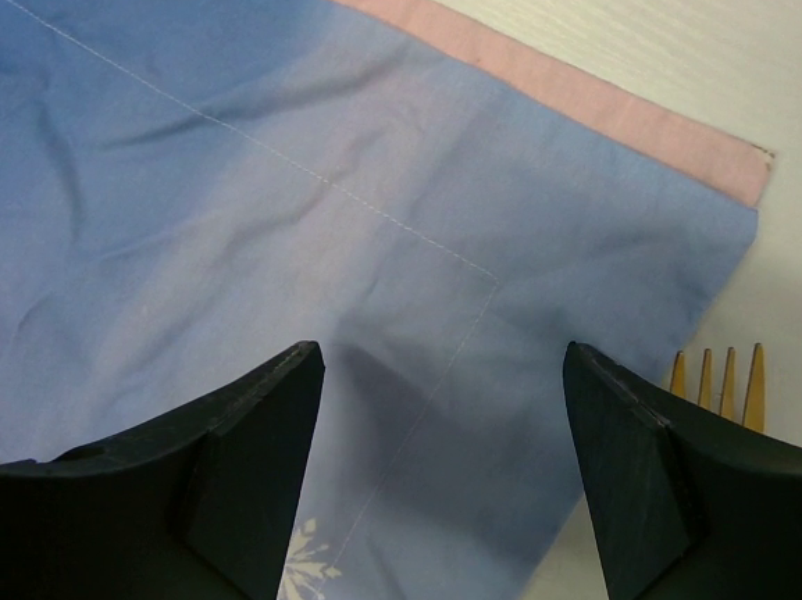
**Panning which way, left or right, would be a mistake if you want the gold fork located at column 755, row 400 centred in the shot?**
left

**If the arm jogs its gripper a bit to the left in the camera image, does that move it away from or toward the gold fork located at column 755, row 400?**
away from

